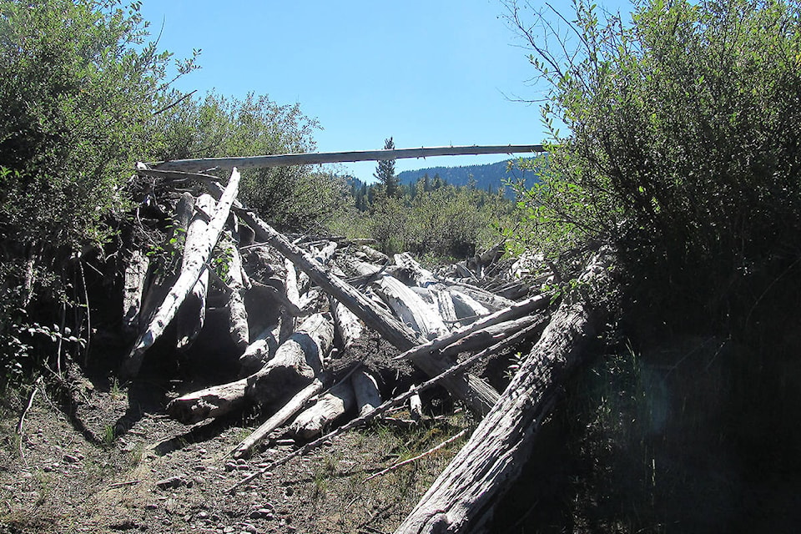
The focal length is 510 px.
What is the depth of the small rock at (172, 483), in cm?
378.9
